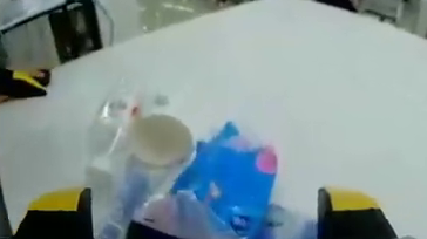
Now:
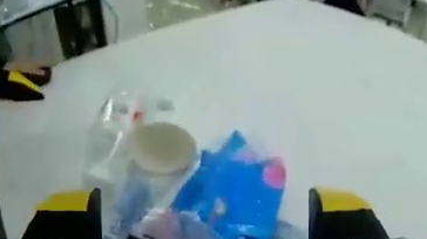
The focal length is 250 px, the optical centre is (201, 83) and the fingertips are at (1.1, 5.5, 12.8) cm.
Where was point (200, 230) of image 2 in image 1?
[197, 212]
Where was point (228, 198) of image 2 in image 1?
[223, 183]
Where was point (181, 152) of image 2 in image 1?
[178, 145]
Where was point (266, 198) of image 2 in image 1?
[259, 183]
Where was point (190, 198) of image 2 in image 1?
[186, 183]
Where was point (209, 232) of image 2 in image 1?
[206, 213]
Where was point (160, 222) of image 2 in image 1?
[159, 206]
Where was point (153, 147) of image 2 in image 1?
[151, 140]
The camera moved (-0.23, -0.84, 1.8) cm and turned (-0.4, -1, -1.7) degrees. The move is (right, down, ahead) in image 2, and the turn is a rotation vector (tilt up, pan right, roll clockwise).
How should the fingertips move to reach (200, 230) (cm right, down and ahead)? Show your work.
In image 1: (197, 212)
Lens distortion: too large to triangulate
Estimated depth ≈ 14.0 cm
Right of the camera ≈ -0.1 cm
Down from the camera ≈ 9.4 cm
Offset = (right, down, depth) − fingertips = (-0.1, 9.4, 14.0) − (1.1, 5.5, 12.8) = (-1.2, 3.9, 1.2) cm
Would closing now pinch that exact spot? no
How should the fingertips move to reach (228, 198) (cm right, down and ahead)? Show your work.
In image 1: (223, 183)
Lens distortion: too large to triangulate
Estimated depth ≈ 19.8 cm
Right of the camera ≈ 2.4 cm
Down from the camera ≈ 9.9 cm
Offset = (right, down, depth) − fingertips = (2.4, 9.9, 19.8) − (1.1, 5.5, 12.8) = (1.3, 4.4, 7.0) cm
Would closing now pinch that exact spot? no
